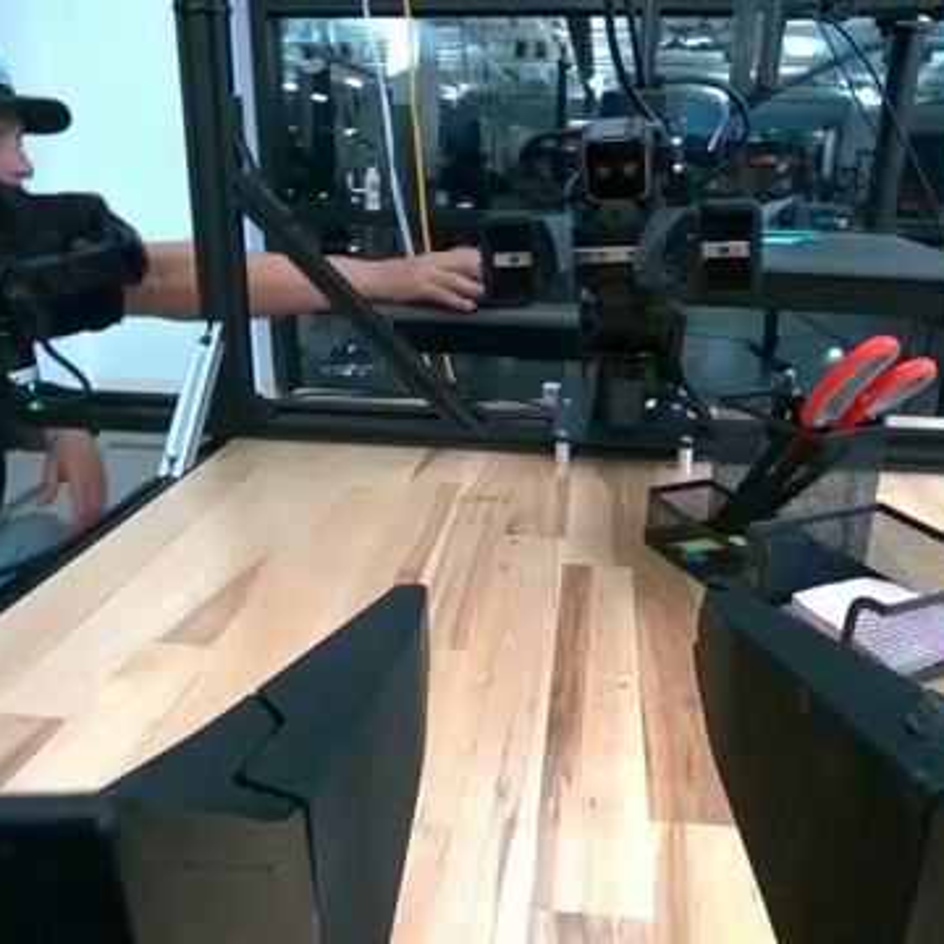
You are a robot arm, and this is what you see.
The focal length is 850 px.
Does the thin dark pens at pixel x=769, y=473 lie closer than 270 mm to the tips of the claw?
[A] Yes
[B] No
[B]
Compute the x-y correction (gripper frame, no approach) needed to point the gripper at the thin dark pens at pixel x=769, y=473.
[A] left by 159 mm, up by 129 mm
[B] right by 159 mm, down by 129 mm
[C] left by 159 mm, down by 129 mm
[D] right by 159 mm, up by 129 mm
[B]
